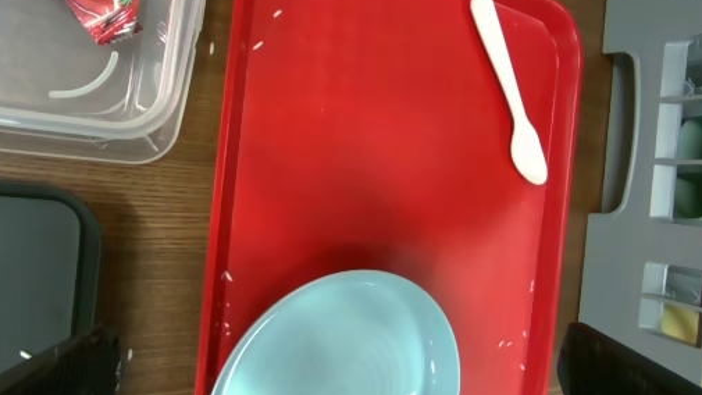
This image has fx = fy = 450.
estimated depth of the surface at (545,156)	392 millimeters
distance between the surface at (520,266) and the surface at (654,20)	242 millimeters
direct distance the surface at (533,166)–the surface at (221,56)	262 millimeters
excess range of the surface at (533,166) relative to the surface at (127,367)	131 millimeters
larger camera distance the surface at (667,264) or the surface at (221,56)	the surface at (667,264)
